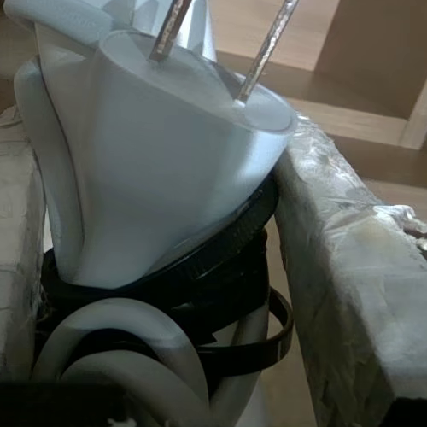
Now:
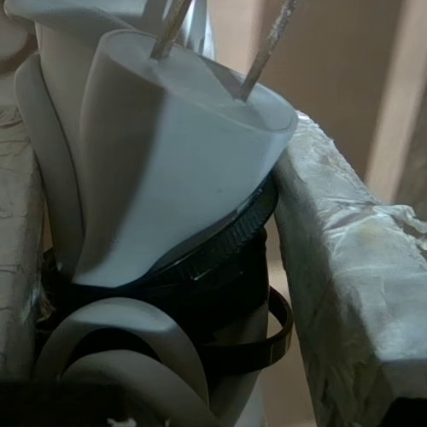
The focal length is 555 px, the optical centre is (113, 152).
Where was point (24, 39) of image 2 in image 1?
out of view
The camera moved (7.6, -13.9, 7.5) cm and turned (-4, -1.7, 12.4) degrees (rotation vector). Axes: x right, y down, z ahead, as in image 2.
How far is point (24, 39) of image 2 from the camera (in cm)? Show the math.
Same point in image 1: out of view, so can't triangulate
Estimated depth ≈ 30.7 cm
